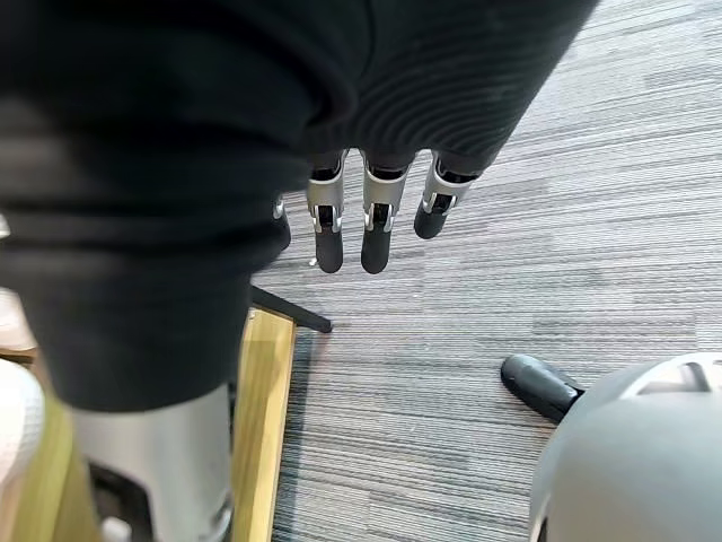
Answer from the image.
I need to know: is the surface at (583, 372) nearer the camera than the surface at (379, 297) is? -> Yep.
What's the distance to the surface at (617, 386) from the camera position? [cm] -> Roughly 18.7 cm.
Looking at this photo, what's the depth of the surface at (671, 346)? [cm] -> About 46.6 cm from the camera.
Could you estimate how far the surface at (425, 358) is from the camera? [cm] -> I'd estimate 59.3 cm.
